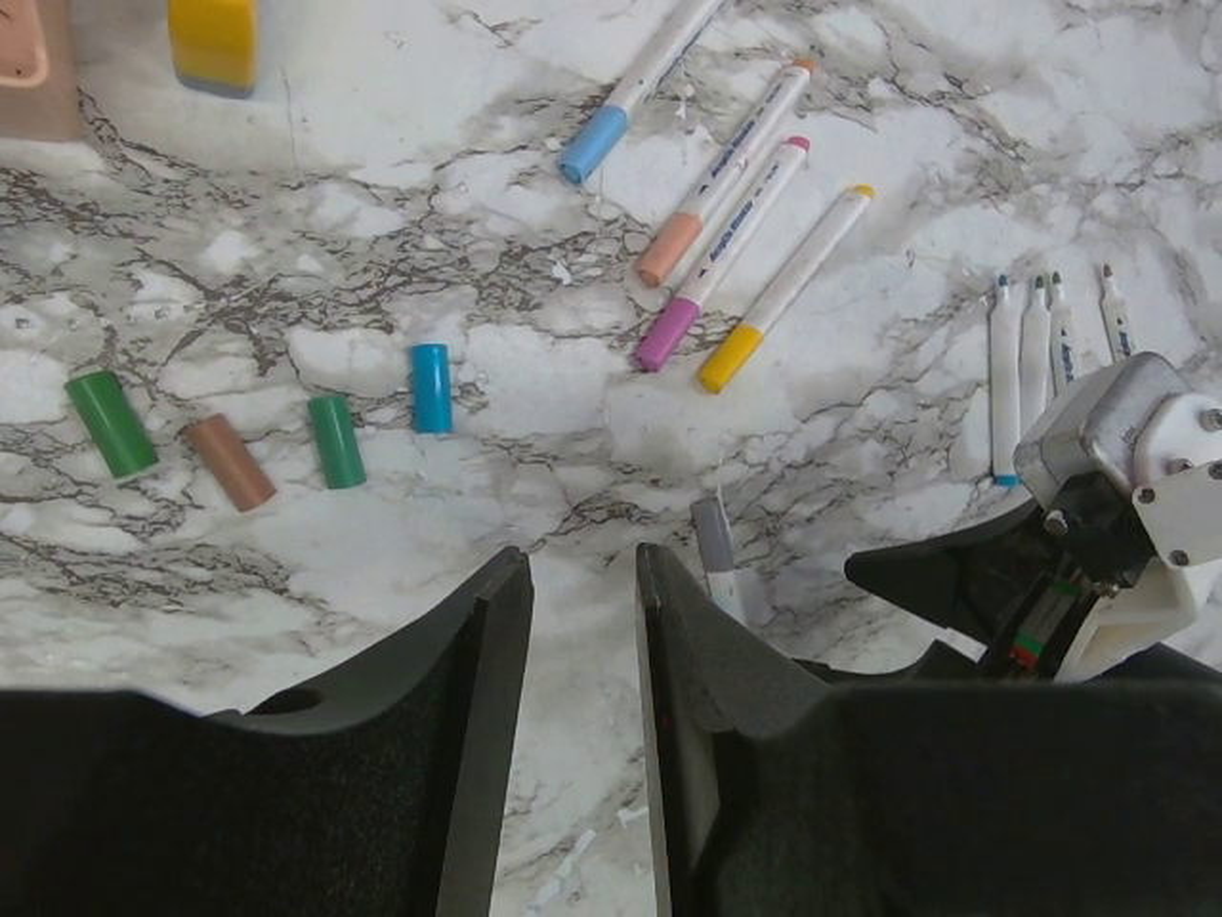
### Depth comparison between the yellow bottle at <214, 33> and the brown cap at <222, 449>: which is farther?
the brown cap

### Whats the length of the green cap at <117, 430>
3.0 cm

### Which is further off, the green cap at <117, 430> or the small blue pen cap at <604, 128>?
the small blue pen cap

### What's the as-the-crow-flies distance from the brown cap at <222, 449> to the green cap at <117, 430>?
2.8 cm

